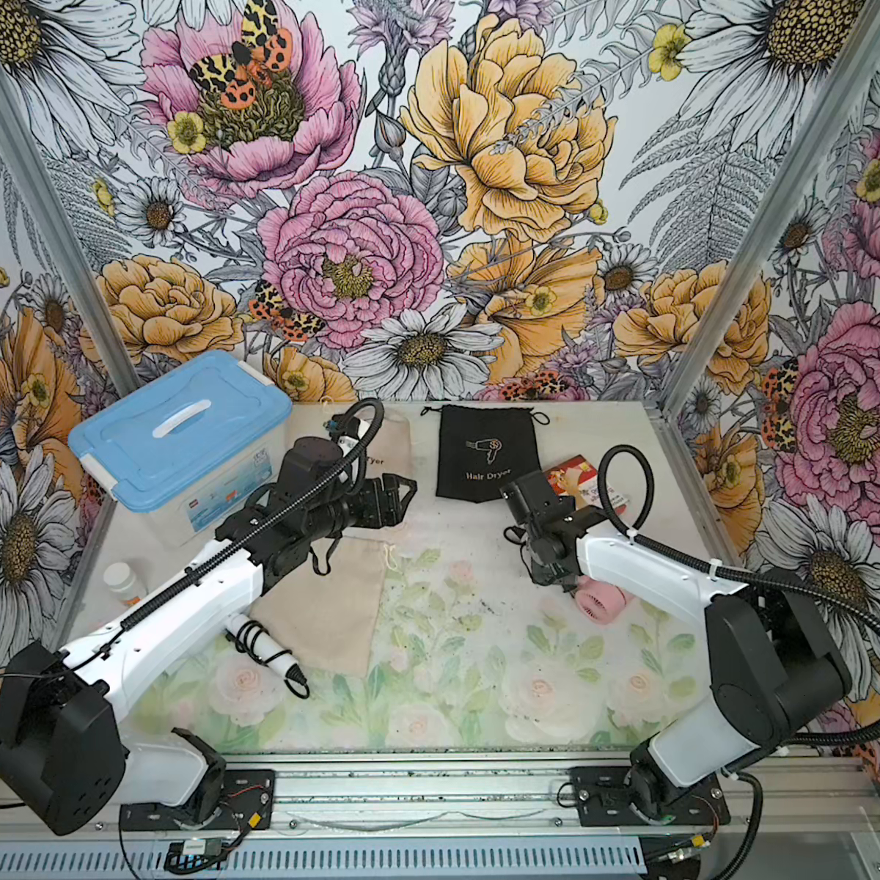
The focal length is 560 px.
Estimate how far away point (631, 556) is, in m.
0.583
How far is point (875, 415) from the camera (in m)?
0.763
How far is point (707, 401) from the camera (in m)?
1.153
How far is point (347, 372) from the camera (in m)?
1.220
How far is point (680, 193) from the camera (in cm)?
92.9
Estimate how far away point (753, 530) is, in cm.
101.4
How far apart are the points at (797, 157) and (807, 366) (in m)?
0.321
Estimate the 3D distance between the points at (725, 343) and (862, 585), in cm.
50.6
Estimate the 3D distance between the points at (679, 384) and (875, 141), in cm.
53.2
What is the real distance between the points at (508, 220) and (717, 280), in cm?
42.9
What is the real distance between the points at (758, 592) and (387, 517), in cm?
39.7
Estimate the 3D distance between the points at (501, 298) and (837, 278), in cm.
51.6
